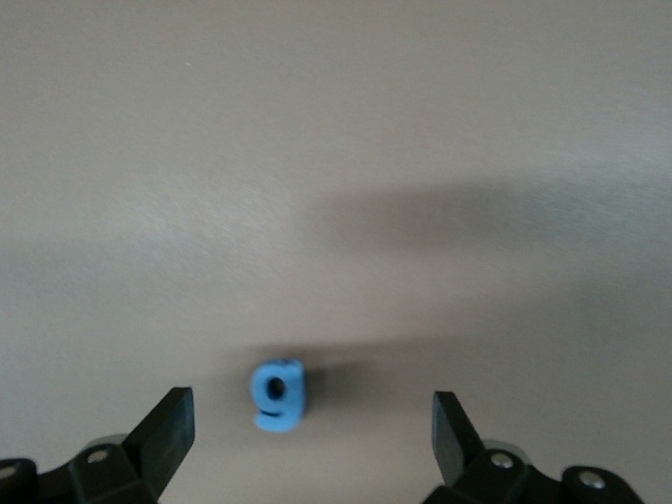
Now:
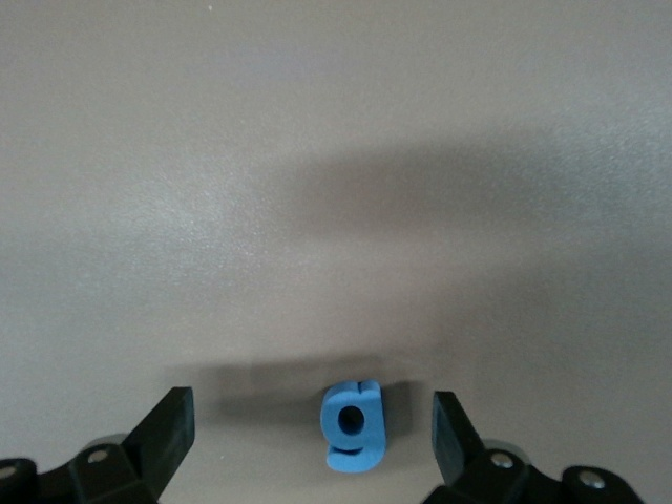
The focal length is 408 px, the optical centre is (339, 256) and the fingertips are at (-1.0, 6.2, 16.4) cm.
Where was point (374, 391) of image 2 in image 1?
[295, 366]
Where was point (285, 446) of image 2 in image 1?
[223, 408]
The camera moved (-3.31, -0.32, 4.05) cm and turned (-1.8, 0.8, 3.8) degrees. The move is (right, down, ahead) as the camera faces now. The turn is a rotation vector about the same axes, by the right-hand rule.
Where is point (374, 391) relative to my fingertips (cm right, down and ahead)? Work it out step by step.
In image 1: (295, 366)
Lens distortion: small
With the camera's turn undone = (295, 366) rotated by (1.8, -0.8, -3.8) degrees = (297, 355)
Parallax in x = 297 - 374 = -77 px
Pixels from centre = 297 - 339 = -42 px
Depth = (focal length * move right - pixels from centre * move ahead) / parallax = (408 * (-3.31) - (-42) * 4.05) / (-77) = (-1350.48 - (-170.1)) / (-77) = -1180.38 / (-77) = 15.3 cm
Right of the camera = (x - centre x) * depth / focal length = (374 - 339) * 15.3 / 408 = 1.3 cm
Down from the camera = (y - centre y) * depth / focal length = (391 - 256) * 15.3 / 408 = 5.1 cm
Offset = (right, down, depth) - fingertips = (1.3, 5.1, 15.3) - (-1.0, 6.2, 16.4) = (2.3, -1.1, -1.1) cm
Would the fingertips close on that exact spot? maybe
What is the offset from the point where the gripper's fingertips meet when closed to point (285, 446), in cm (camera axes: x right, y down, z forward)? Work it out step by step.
In image 1: (223, 408)
Lens distortion: small
With the camera's turn undone = (223, 408) rotated by (1.8, -0.8, -3.8) degrees = (228, 402)
Parallax in x = 228 - 285 = -57 px
Pixels from centre = 228 - 339 = -111 px
Depth = (focal length * move right - pixels from centre * move ahead) / parallax = (408 * (-3.31) - (-111) * 4.05) / (-57) = (-1350.48 - (-449.55)) / (-57) = -900.93 / (-57) = 15.8 cm
Right of the camera = (x - centre x) * depth / focal length = (285 - 339) * 15.8 / 408 = -2.1 cm
Down from the camera = (y - centre y) * depth / focal length = (446 - 256) * 15.8 / 408 = 7.4 cm
Offset = (right, down, depth) - fingertips = (-2.1, 7.4, 15.8) - (-1.0, 6.2, 16.4) = (-1.1, 1.2, -0.6) cm
Would the fingertips close on that exact spot? maybe
